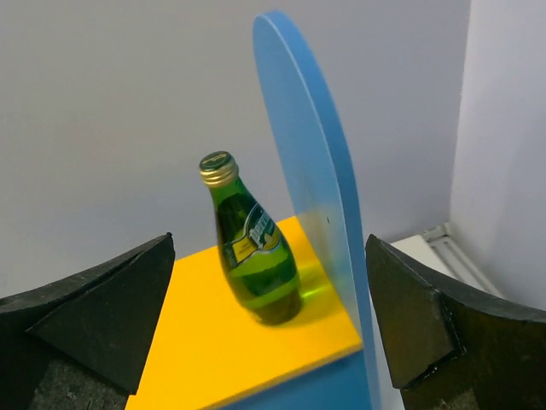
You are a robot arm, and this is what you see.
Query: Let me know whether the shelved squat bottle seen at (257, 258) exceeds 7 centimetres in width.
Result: Nope
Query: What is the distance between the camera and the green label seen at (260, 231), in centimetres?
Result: 27.8 centimetres, roughly.
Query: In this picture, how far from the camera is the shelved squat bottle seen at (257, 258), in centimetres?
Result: That's 28.2 centimetres.
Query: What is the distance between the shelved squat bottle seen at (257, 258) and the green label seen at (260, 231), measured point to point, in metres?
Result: Roughly 0.024 metres in a straight line.
